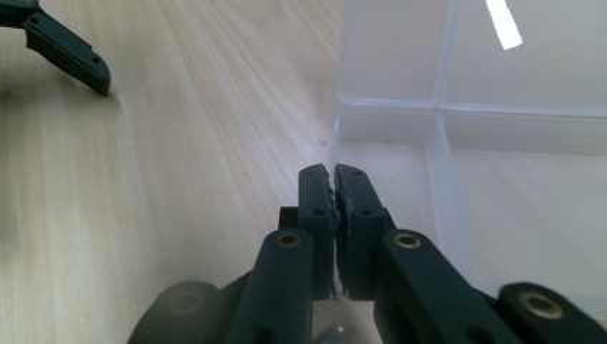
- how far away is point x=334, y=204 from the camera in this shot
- Approximately 9.1 centimetres
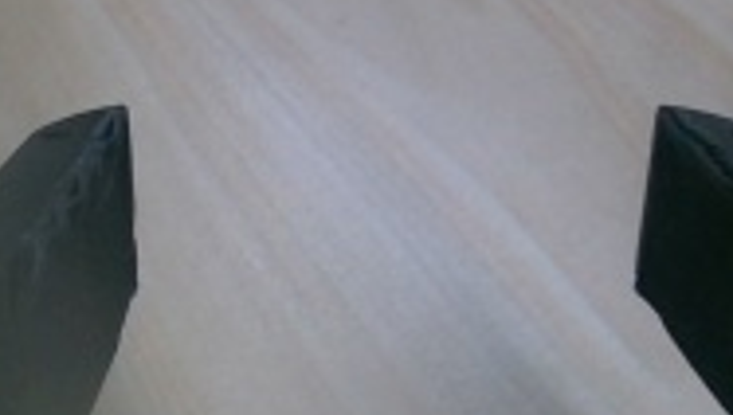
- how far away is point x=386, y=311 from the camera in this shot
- Approximately 15.7 centimetres
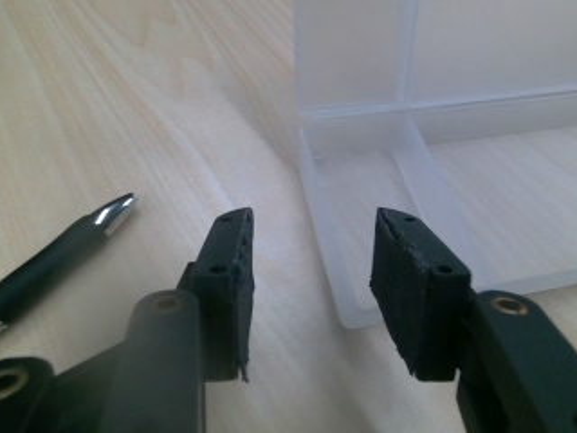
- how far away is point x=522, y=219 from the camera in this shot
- Approximately 15.1 centimetres
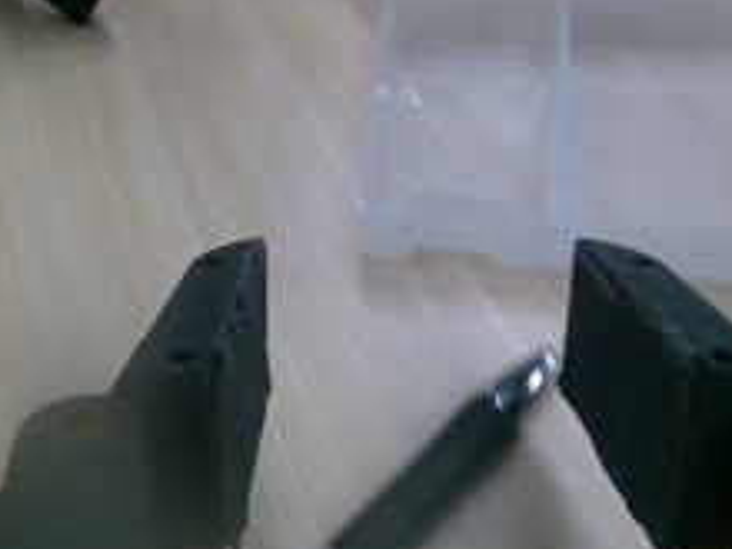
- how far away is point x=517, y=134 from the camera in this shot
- Approximately 17.4 centimetres
